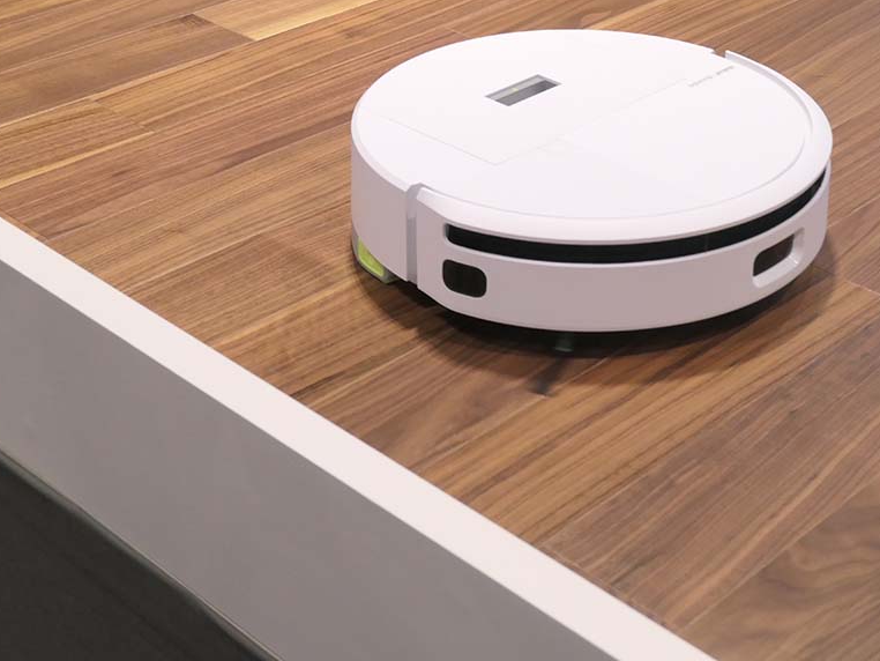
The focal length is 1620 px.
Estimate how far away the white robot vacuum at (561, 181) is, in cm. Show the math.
Edge pixels: (352, 181), (830, 181)
Real size ≈ 36.4 cm
Apparent size = 830 - 352 = 478 px
Depth = focal length × real size / apparent size = 1620 × 36.4 / 478 = 123.4 cm
